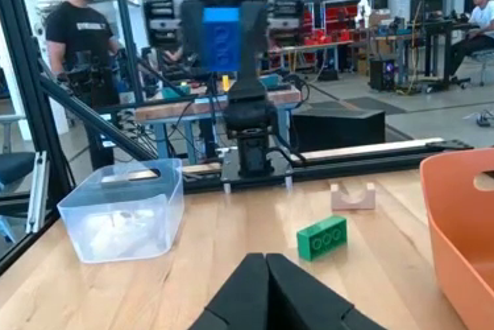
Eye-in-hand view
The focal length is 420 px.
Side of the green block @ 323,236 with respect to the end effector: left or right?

right

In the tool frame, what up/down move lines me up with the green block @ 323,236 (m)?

0.15m down

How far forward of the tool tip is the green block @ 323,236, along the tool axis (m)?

0.35m

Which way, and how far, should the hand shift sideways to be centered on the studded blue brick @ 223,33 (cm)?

2cm left

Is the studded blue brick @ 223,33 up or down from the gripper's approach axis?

up

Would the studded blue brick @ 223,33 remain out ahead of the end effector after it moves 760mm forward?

no

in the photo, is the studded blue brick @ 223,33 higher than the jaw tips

yes

